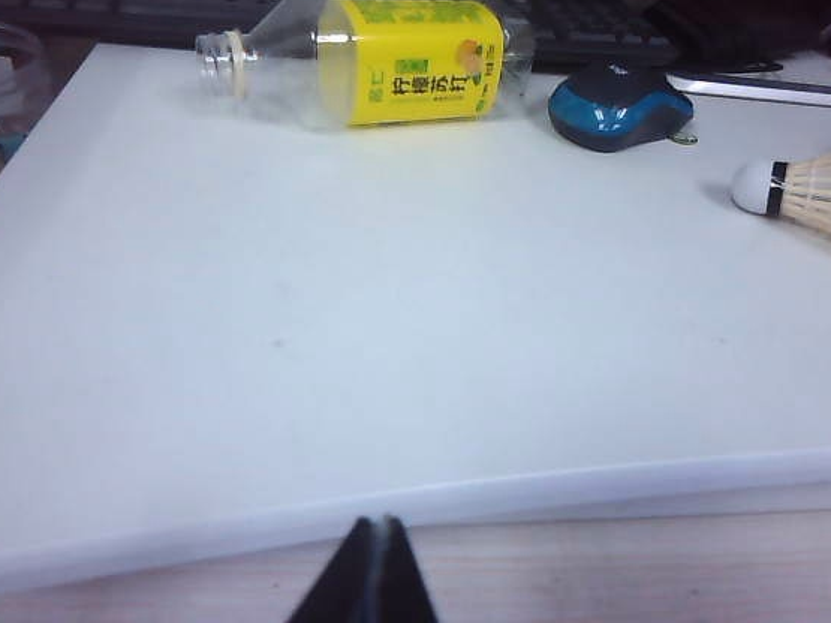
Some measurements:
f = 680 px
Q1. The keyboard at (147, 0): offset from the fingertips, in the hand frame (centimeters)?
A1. Left by 17.8 centimetres / up by 1.8 centimetres / forward by 37.7 centimetres.

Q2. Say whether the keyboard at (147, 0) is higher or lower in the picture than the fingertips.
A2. Higher.

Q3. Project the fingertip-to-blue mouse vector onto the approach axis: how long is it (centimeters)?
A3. 30.2 centimetres.

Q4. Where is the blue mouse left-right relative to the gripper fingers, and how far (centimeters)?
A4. Right by 9.4 centimetres.

